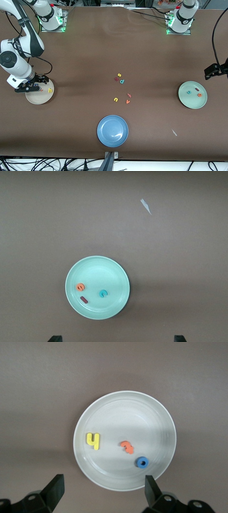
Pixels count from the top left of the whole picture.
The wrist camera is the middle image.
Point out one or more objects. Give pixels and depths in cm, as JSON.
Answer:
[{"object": "green plate", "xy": [105, 269], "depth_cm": 58.9}]

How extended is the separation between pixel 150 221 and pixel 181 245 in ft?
0.400

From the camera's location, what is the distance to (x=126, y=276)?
1.854 feet

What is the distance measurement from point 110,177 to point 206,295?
46.8cm

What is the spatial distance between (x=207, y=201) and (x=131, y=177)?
0.241 meters

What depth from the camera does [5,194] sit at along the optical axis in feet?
2.052

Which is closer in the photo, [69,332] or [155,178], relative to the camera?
[155,178]

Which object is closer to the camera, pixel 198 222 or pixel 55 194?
pixel 198 222

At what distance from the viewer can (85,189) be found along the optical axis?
59.5 cm

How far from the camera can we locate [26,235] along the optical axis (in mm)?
622

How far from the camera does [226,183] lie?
0.542 meters

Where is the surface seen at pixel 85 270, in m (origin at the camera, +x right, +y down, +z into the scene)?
(-0.087, 0.045, 0.596)

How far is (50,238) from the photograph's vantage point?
613 mm

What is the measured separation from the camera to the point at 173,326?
0.575 m

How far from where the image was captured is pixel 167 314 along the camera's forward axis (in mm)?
576

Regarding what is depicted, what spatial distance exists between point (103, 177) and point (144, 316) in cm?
44.9

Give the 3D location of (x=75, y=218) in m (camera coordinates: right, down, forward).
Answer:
(-0.118, -0.117, 0.601)
